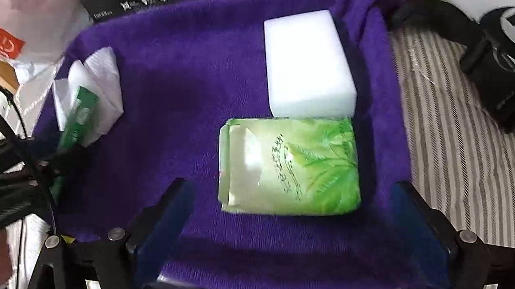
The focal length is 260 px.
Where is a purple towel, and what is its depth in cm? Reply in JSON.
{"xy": [191, 61], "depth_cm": 20.9}
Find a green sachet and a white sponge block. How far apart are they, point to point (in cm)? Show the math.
Green sachet: at (278, 166), depth ≈ 12.9 cm
White sponge block: at (311, 82), depth ≈ 14.7 cm
Offset across the image ≈ 4.9 cm
Depth offset = 14.7 - 12.9 = 1.8 cm
Straight-line distance = √(offset across the image² + depth offset²) = √(4.9² + 1.8²) = 5.2 cm
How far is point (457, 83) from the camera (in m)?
0.181
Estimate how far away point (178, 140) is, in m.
0.175
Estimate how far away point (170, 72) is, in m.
0.206
